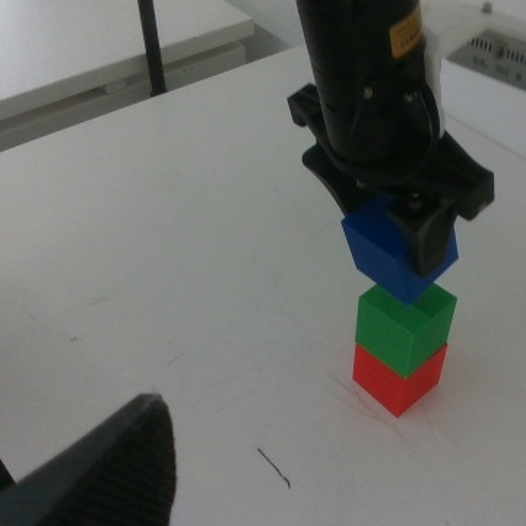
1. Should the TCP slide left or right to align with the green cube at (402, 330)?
Right.
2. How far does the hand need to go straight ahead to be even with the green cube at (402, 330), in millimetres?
Approx. 304mm.
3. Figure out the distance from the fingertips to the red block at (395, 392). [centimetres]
Approx. 38.5cm.
